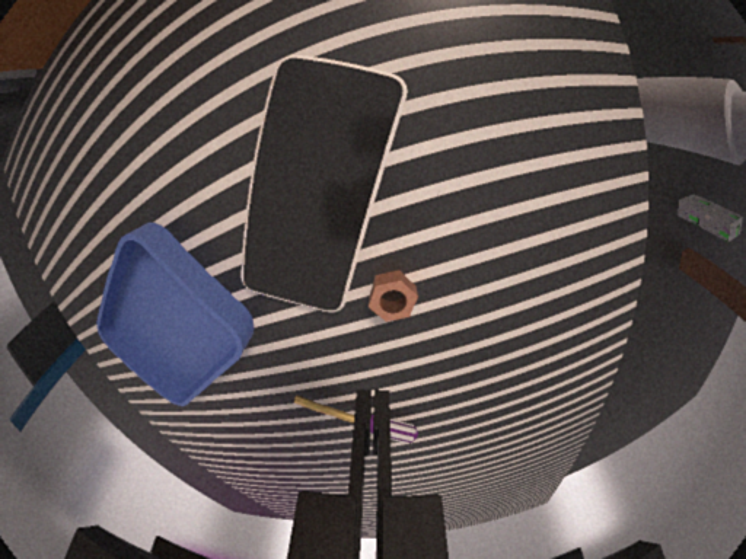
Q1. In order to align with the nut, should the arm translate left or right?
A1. Right, that's it.

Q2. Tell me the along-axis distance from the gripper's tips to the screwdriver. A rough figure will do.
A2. Estimated 9 cm.

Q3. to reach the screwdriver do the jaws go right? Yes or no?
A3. yes

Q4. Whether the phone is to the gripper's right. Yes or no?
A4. no

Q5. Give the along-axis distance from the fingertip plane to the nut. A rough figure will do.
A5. Something like 9 cm.

